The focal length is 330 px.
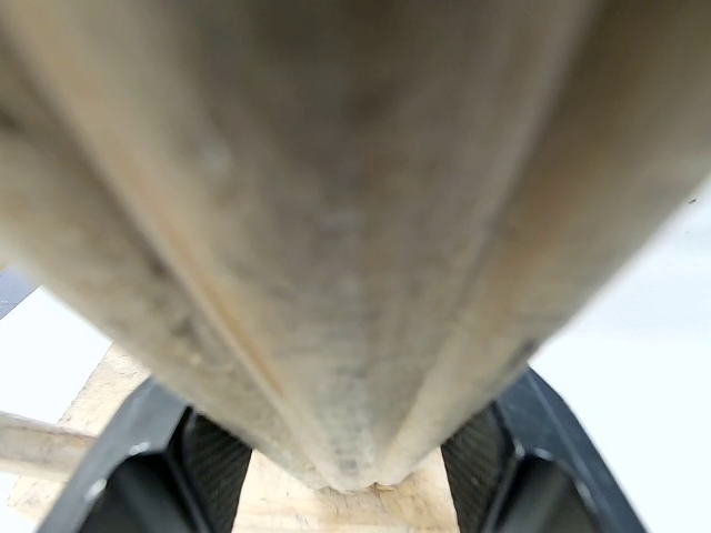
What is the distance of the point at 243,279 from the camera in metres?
0.043

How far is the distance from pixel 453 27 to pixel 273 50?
0.052 ft

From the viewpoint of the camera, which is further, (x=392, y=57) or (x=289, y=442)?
(x=289, y=442)

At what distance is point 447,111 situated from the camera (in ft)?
0.107

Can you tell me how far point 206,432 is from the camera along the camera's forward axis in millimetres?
62

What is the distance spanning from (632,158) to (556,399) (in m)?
0.044

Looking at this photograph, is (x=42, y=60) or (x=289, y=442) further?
(x=289, y=442)

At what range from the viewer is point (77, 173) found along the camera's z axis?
35 millimetres

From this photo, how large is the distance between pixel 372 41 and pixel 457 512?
0.083 m

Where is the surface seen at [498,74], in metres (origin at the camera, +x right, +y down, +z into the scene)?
(0.013, -0.019, 0.031)

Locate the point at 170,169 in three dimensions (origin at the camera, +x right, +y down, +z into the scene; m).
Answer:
(-0.019, -0.012, 0.036)

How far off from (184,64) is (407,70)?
0.80 inches

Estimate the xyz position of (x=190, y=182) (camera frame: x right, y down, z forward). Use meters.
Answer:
(-0.018, -0.011, 0.036)

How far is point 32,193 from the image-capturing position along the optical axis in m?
0.036

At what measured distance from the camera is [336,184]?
0.036 m

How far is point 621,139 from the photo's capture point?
0.034 meters

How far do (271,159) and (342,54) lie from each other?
12 mm

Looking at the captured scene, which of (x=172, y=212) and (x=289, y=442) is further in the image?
(x=289, y=442)

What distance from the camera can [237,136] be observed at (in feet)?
0.110

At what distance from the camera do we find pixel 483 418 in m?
0.062

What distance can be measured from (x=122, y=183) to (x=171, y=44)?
0.049 ft
